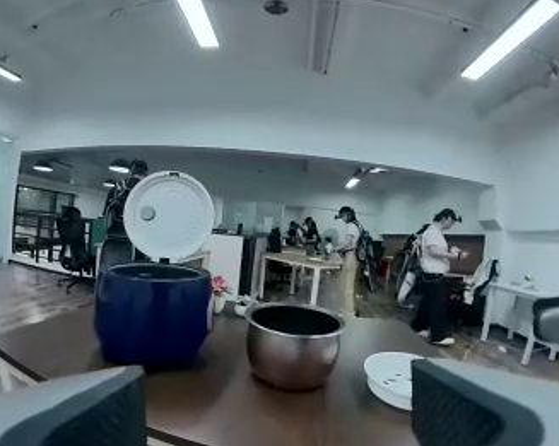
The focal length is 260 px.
Estimate depth: the surface at 457,180. Report lengths in feet.
10.6 ft
Between the surface at 180,62 and the surface at 262,62, what's the distance? Report lengths in feet.
4.0 ft
Judging from the image, how far is the surface at 457,180 from the surface at 458,303? Report lengths in feet.
5.6 ft
Let me know the depth of the surface at 400,14. Report lengths in feet.
7.0 ft
